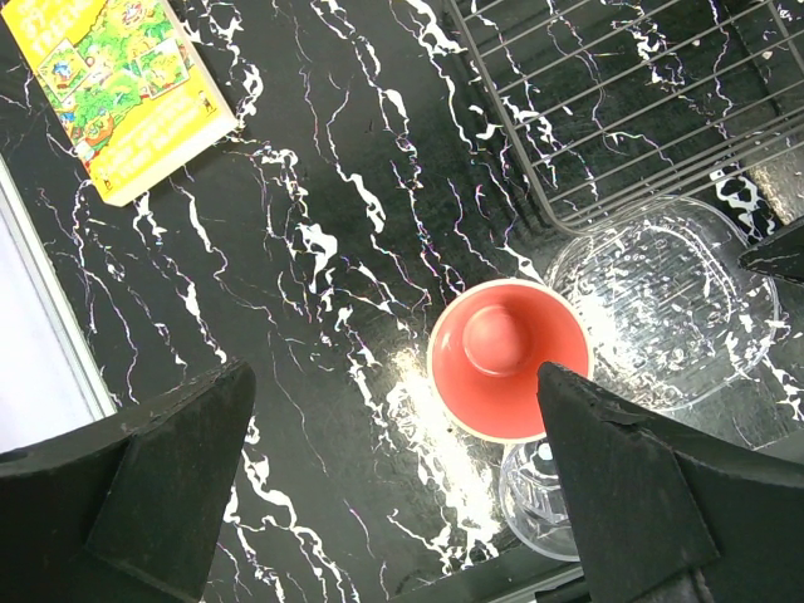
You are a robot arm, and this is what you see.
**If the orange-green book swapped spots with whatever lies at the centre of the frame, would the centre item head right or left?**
left

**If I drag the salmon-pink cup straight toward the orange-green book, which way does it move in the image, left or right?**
left

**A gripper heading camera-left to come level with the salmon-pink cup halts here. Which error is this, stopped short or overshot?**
overshot

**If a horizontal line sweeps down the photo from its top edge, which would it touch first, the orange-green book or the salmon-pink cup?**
the orange-green book

